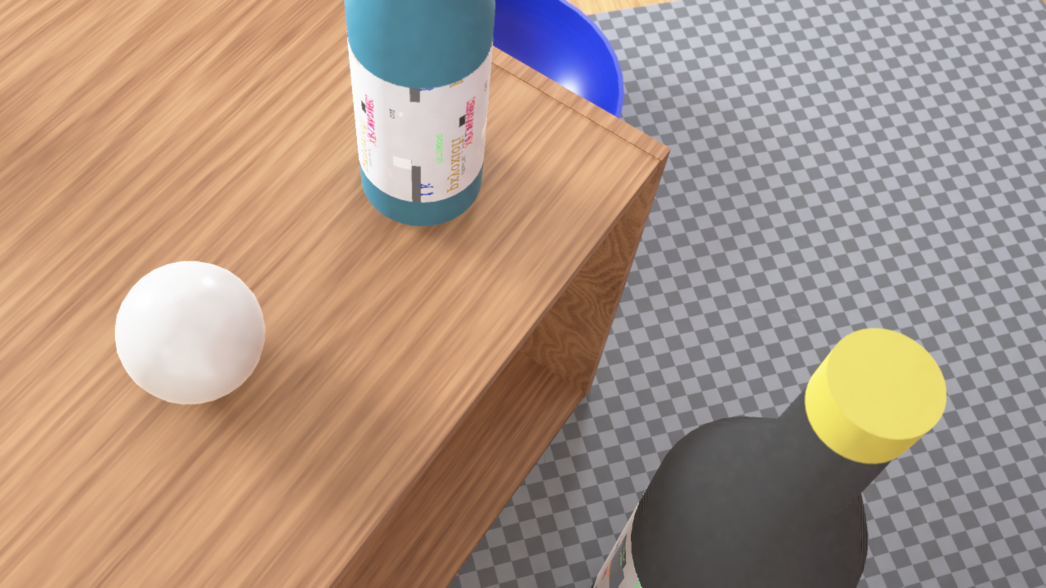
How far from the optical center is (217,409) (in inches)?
12.88

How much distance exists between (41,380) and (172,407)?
42mm

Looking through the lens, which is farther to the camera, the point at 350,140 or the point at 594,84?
the point at 594,84

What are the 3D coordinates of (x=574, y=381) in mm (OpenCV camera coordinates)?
(28, 48, 571)

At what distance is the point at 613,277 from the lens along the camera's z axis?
1.533 ft

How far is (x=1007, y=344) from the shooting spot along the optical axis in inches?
24.33

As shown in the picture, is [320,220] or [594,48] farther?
[594,48]

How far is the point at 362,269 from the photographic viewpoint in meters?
0.355

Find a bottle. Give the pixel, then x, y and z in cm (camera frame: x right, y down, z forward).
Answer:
(783, 479), at (7.3, 5.2, 29.7)

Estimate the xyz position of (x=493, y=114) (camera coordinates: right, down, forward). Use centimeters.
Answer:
(-1.1, -6.7, 39.1)

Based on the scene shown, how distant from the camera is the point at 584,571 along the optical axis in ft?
1.751

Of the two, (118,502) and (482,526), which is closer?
(118,502)

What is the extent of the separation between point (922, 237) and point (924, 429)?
1.407ft

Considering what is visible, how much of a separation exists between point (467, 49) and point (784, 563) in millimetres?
180

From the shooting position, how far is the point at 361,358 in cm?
33.9

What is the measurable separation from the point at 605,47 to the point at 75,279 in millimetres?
381

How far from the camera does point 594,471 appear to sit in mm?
560

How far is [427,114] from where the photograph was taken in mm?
312
